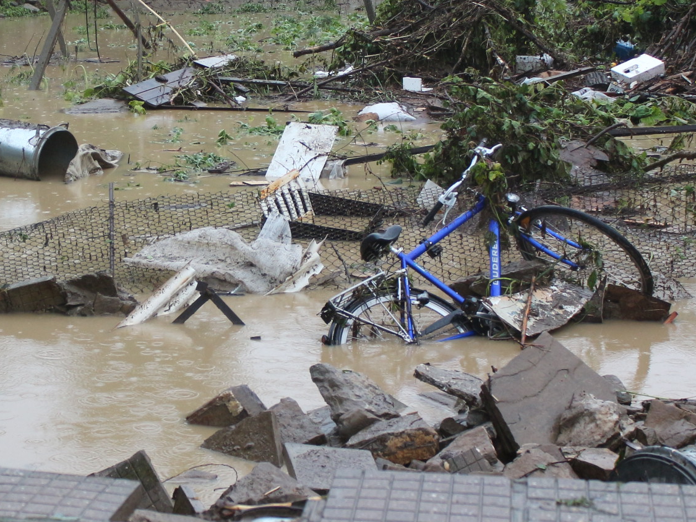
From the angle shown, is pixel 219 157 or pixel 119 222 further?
pixel 219 157

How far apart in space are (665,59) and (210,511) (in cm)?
1412

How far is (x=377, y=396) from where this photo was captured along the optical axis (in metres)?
5.78

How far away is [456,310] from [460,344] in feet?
0.65

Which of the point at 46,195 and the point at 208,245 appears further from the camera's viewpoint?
the point at 46,195

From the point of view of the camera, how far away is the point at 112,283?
25.9 feet

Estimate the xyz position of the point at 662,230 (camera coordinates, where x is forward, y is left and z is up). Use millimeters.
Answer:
(9525, -2226, 229)

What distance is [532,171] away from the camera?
9.91 metres

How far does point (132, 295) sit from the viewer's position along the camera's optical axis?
8101 mm

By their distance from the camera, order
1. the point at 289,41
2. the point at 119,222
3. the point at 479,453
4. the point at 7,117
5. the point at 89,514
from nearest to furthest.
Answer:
the point at 89,514 < the point at 479,453 < the point at 119,222 < the point at 7,117 < the point at 289,41

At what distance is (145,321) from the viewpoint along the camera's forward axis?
306 inches

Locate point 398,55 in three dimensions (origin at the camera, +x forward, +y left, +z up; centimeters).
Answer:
(1724, -66, 276)

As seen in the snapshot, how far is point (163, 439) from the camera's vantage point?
5977mm

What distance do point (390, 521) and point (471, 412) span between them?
75.7 inches

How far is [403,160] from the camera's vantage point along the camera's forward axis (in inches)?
441

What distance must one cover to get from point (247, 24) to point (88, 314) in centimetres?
1768

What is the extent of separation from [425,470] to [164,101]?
37.3ft

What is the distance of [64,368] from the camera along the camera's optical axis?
692 cm

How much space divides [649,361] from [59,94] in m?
10.9

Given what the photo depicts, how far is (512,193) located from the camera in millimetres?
8983

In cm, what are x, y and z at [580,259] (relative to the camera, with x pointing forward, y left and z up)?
(823, -143, 2)

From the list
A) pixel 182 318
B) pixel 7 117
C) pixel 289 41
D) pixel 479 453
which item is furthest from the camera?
pixel 289 41

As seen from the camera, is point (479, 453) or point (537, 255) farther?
point (537, 255)
